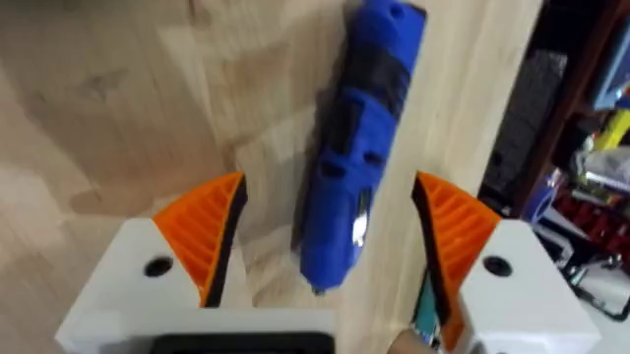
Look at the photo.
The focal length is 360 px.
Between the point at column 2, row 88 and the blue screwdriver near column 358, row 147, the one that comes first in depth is the point at column 2, row 88.
